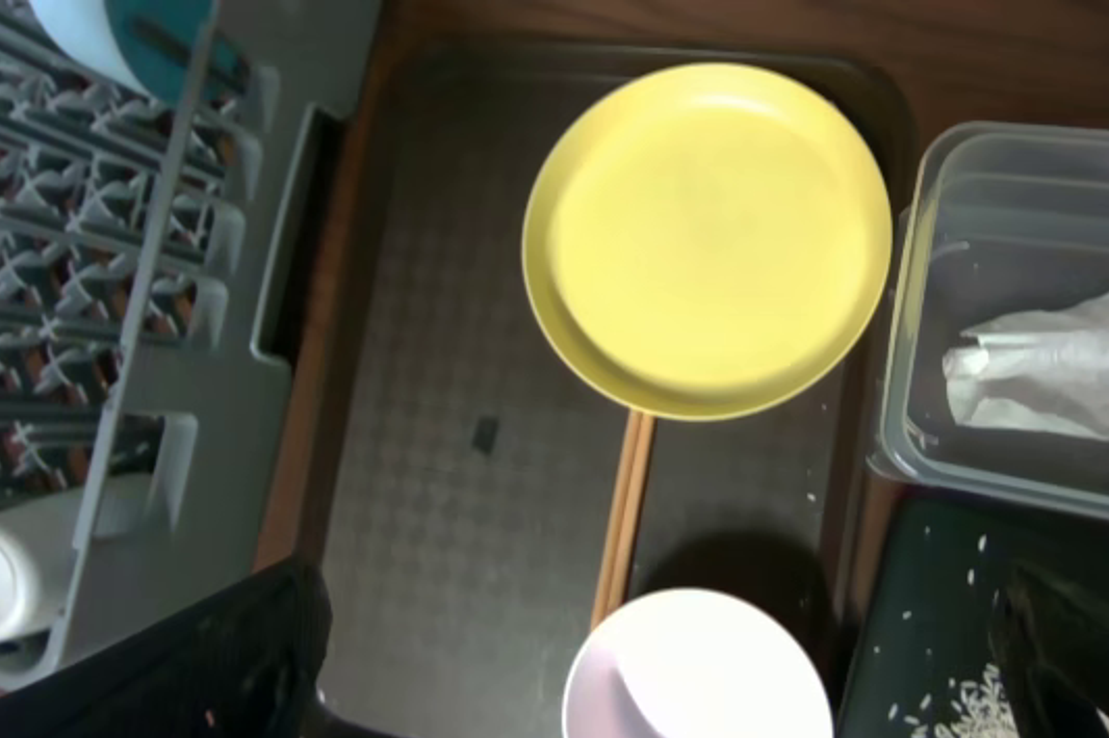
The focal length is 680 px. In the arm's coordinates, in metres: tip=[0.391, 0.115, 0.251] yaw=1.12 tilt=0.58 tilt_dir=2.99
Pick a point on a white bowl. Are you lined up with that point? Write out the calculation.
White bowl: pixel (691, 674)
Spot straight below the gripper: (748, 502)
Offset right in the image ≈ -0.028 m
Offset up in the image ≈ -0.086 m
Image right, in the arm's axes = (cos(yaw), sin(yaw)) = (cos(1.12), sin(1.12)) = (0.436, 0.900)
Image up, in the arm's axes = (-sin(yaw), cos(yaw)) = (-0.900, 0.436)
Move = offset right · image right + offset up · image up = -0.028 · (0.436, 0.900) + (-0.086) · (-0.900, 0.436) = (0.065, -0.063) m
Goal = tip + move = (0.391, 0.115) + (0.065, -0.063) = (0.456, 0.052) m
Distance to move = √(0.065² + (-0.063)²) = 0.091 m
Lined up (within 0.02 m)? 0.091 ≥ 0.02, so no
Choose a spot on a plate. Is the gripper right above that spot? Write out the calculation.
Plate: pixel (710, 231)
Spot straight below the gripper: (748, 502)
Offset right in the image ≈ -0.019 m
Offset up in the image ≈ 0.142 m
Image right, in the arm's axes = (cos(yaw), sin(yaw)) = (cos(1.12), sin(1.12)) = (0.436, 0.900)
Image up, in the arm's axes = (-sin(yaw), cos(yaw)) = (-0.900, 0.436)
Move = offset right · image right + offset up · image up = -0.019 · (0.436, 0.900) + 0.142 · (-0.900, 0.436) = (-0.136, 0.045) m
Goal = tip + move = (0.391, 0.115) + (-0.136, 0.045) = (0.255, 0.160) m
Distance to move = √((-0.136)² + 0.045²) = 0.143 m
Lined up (within 0.02 m)? 0.143 ≥ 0.02, so no
